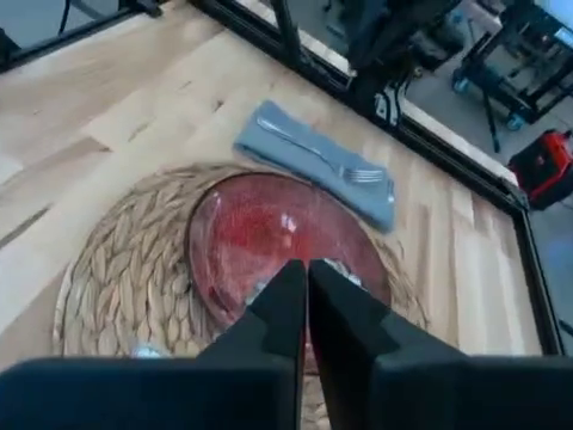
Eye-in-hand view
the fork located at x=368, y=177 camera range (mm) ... 525
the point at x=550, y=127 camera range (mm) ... 2476
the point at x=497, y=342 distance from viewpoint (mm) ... 469
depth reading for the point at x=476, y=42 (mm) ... 2399
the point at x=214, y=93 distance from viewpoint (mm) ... 512
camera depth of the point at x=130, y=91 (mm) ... 443
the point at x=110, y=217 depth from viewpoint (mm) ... 332
